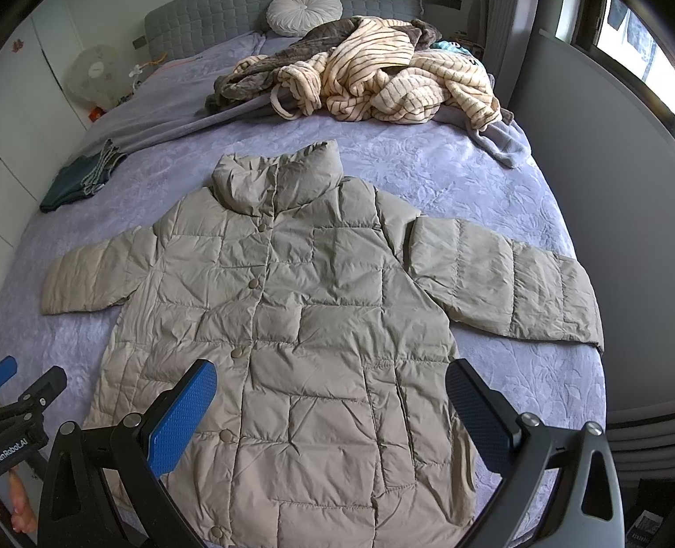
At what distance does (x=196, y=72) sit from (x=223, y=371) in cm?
135.9

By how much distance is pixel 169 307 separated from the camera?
35.3 centimetres

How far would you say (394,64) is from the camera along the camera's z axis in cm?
48.2

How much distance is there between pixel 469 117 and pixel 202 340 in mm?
709

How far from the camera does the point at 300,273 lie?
14.85 inches

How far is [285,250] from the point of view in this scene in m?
0.400

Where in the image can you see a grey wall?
[602, 204]

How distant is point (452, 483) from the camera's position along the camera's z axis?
0.219 metres

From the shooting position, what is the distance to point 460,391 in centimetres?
9.5

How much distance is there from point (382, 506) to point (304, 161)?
48.3cm

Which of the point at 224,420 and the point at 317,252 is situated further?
the point at 317,252

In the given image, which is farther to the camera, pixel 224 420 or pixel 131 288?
pixel 131 288

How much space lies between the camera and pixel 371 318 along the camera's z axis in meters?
0.323

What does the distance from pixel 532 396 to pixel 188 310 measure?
504mm

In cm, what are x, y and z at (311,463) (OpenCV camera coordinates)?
(-2.6, 19.9, 23.6)

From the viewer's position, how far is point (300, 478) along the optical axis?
226 mm

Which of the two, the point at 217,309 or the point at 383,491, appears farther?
the point at 217,309

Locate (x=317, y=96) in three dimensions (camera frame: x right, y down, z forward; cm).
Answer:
(-4.3, -39.6, 51.4)
